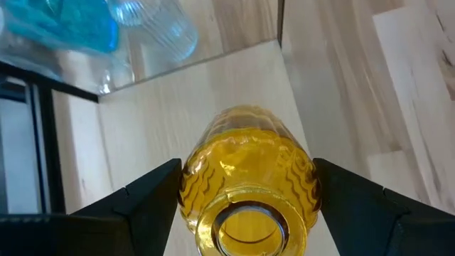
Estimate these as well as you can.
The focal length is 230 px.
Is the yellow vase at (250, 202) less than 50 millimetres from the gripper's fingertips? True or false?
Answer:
True
